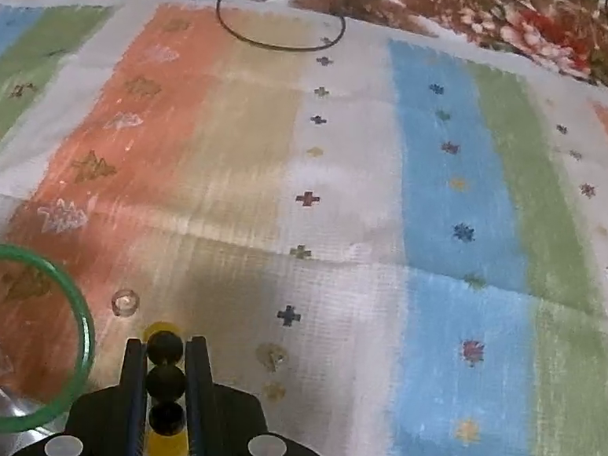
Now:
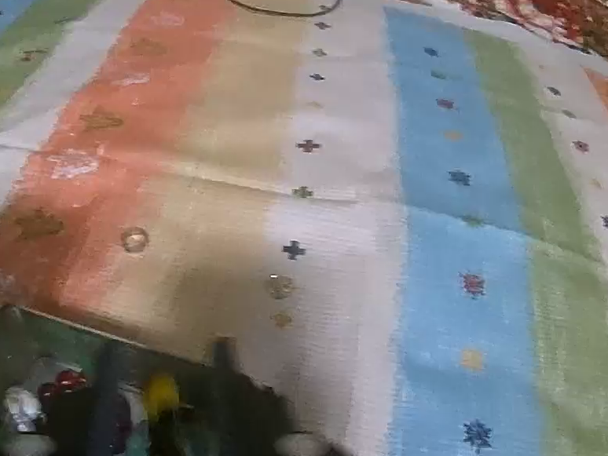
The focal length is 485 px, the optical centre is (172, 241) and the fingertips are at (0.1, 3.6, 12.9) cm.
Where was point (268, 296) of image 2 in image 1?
[261, 366]
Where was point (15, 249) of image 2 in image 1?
[2, 310]
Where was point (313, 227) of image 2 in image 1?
[310, 291]
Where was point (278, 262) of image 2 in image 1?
[272, 329]
